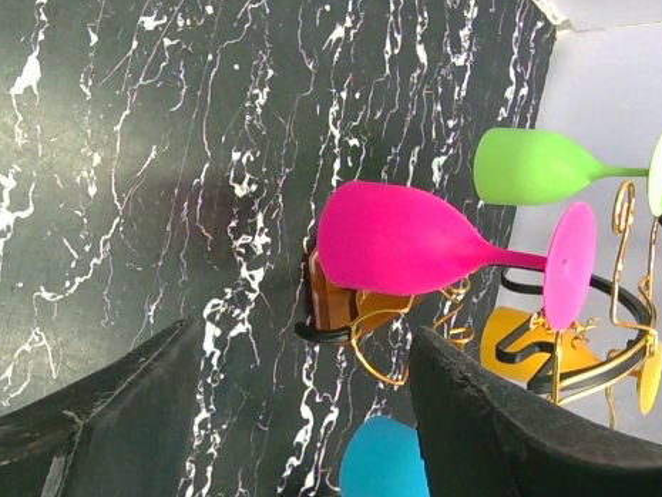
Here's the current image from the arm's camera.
(1) Point (97, 271) and point (313, 242): which is further from the camera?
[1] point (97, 271)
[2] point (313, 242)
Solution: 2
(2) how far away is point (313, 242) from point (403, 341)
[1] 0.11 m
[2] 0.05 m
[3] 0.22 m
Solution: 3
(3) How far is point (292, 133) from me, looking through this camera?
[1] 0.35 m
[2] 0.24 m
[3] 0.78 m
[4] 0.53 m
Solution: 4
(4) How far off is point (292, 133) from point (224, 276)?
[1] 0.08 m
[2] 0.15 m
Solution: 2
(5) What depth does the camera see point (104, 134) at?
[1] 0.40 m
[2] 0.21 m
Solution: 1
(6) Could you figure out which of point (224, 276) and point (403, 341) is farther away?
[1] point (403, 341)
[2] point (224, 276)
Solution: 1
(7) Quick one: depth of point (114, 406)?
[1] 0.09 m
[2] 0.04 m
Solution: 1
